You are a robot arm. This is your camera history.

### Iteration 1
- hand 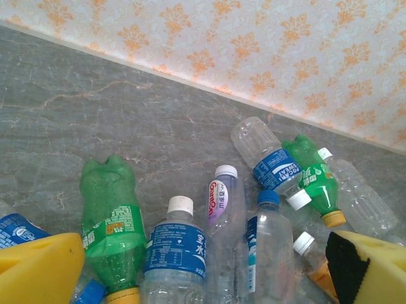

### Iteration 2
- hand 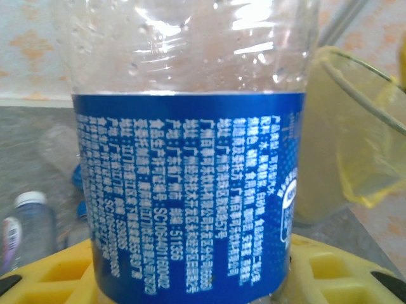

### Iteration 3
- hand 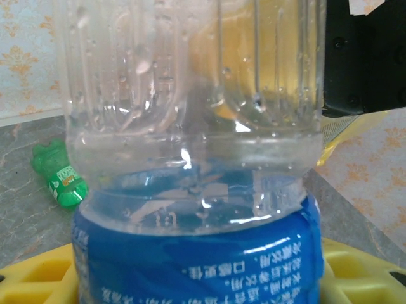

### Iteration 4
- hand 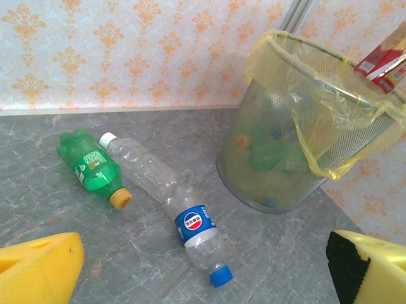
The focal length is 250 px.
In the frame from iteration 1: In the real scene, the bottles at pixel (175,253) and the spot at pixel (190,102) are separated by 12.3 inches, point to point.
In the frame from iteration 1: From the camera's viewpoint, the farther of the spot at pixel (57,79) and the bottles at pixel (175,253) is the spot at pixel (57,79).
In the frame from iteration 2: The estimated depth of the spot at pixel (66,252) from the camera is 2.9 inches.
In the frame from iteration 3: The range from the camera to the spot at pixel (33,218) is 14.3 inches.
